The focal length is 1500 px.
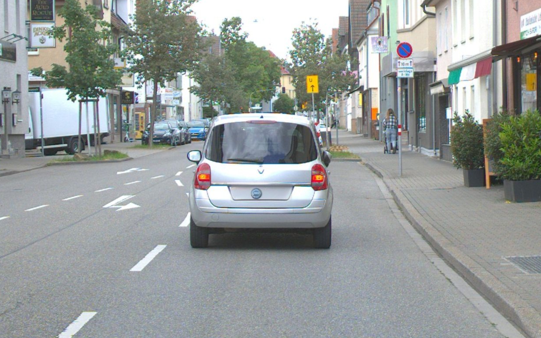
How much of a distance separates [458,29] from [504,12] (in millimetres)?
10060

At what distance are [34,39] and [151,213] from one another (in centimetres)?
3806

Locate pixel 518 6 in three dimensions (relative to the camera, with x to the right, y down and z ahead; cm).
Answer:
(526, -340, 3146)

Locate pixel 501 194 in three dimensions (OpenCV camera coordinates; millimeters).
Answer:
(4216, 465, 27187)

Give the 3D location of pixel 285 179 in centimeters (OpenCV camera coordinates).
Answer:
(16, 12, 1651)

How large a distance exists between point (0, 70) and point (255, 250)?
30.1m

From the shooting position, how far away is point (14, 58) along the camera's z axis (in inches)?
2212

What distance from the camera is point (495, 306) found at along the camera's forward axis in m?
12.3

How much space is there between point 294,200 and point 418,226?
521 centimetres

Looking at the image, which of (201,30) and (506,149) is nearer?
(506,149)

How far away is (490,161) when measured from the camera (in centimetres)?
2986

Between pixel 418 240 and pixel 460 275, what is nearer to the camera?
pixel 460 275

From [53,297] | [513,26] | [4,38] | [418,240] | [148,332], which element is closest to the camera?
[148,332]

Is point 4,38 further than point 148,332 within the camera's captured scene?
Yes

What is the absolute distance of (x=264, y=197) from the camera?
54.5 ft

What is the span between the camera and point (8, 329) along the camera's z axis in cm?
1077

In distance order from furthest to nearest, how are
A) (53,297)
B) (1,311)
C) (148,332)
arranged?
1. (53,297)
2. (1,311)
3. (148,332)

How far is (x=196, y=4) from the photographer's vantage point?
79.4 metres

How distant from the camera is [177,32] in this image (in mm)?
76779

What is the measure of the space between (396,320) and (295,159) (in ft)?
17.4

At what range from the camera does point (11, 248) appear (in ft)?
57.7

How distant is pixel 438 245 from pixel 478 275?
422 cm

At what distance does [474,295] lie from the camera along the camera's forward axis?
1309 centimetres
